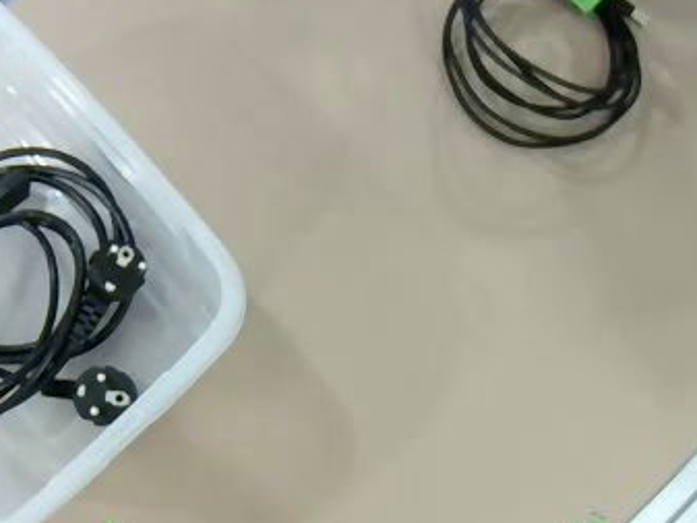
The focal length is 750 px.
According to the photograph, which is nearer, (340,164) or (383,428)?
(383,428)

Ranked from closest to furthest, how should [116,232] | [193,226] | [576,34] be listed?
[193,226]
[116,232]
[576,34]

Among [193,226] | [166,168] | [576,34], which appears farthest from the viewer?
[576,34]

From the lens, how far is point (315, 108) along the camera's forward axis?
1.717 feet

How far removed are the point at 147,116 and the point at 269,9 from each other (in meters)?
0.123

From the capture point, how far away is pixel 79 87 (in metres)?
0.398

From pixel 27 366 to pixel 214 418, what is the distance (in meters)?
0.125

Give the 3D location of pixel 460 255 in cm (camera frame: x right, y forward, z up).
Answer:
(7.4, 49.7, 0.5)

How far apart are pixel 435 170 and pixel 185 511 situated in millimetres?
281

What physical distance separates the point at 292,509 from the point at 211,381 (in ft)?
0.317

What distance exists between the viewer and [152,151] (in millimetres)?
513

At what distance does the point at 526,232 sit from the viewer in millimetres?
502

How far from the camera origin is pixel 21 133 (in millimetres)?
510

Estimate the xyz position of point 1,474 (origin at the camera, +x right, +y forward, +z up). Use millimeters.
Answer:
(-221, 426, -130)

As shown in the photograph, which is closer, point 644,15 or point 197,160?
point 197,160

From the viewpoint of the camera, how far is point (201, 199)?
0.504 meters

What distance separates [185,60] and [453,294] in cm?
25.8

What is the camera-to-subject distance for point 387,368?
476 mm

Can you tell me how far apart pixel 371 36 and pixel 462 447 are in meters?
0.300

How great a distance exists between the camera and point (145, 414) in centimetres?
35.7

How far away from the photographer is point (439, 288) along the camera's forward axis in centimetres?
49.1

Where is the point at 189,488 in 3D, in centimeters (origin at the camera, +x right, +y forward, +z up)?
(-10.2, 45.3, -14.3)
